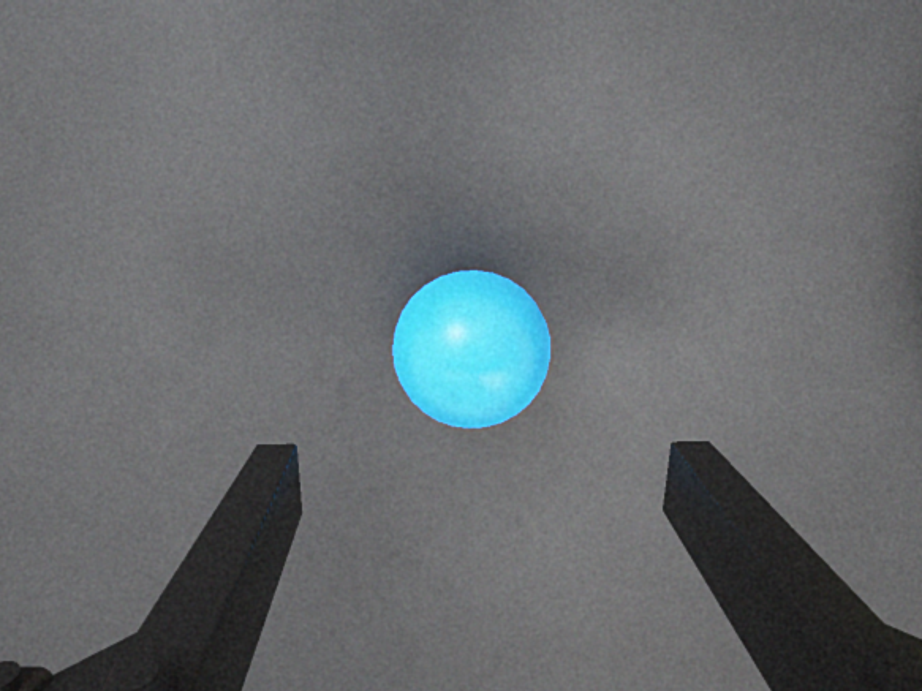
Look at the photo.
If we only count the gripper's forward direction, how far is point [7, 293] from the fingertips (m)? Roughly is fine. 0.10m
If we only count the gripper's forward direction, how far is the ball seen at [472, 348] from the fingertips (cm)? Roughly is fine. 5cm
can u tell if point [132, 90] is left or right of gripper left
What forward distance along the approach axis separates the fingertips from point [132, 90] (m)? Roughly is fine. 0.09m
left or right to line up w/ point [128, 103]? left
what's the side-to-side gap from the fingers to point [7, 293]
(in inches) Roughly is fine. 6in to the left
